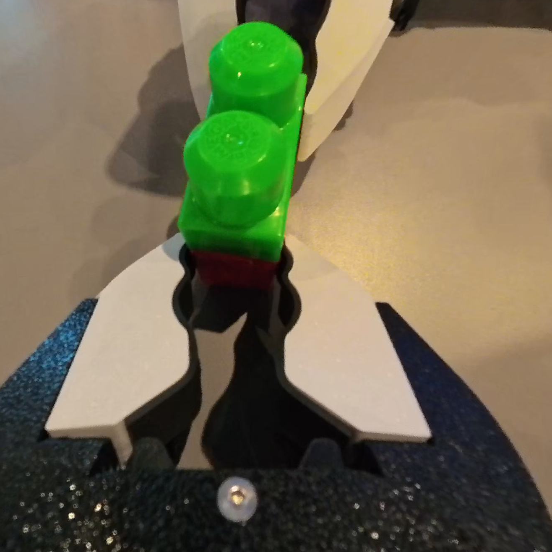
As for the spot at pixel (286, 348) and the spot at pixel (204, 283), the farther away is the spot at pixel (204, 283).
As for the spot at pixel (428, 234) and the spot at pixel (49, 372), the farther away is the spot at pixel (428, 234).
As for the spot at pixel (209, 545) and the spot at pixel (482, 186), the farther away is the spot at pixel (482, 186).
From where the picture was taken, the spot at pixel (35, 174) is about 15 centimetres away.
